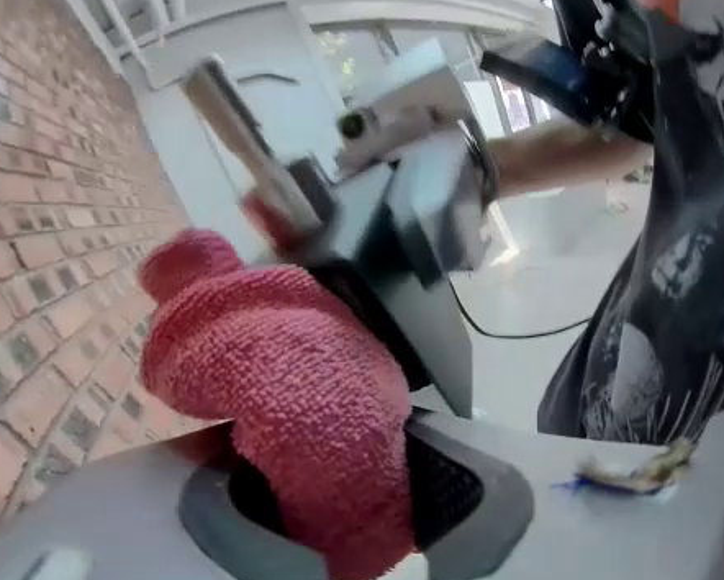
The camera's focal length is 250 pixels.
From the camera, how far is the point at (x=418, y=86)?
~10.5cm.
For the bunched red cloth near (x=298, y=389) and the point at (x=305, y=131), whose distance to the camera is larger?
The point at (x=305, y=131).
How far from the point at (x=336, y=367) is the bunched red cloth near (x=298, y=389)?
~1.3cm.
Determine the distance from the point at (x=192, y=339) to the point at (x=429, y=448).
~8.4cm.
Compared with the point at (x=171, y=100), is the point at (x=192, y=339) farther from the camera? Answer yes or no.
No.
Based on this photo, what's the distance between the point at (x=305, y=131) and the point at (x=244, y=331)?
~207.9cm.
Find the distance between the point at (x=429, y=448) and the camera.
~7.0cm.
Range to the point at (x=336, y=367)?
~7.5cm.
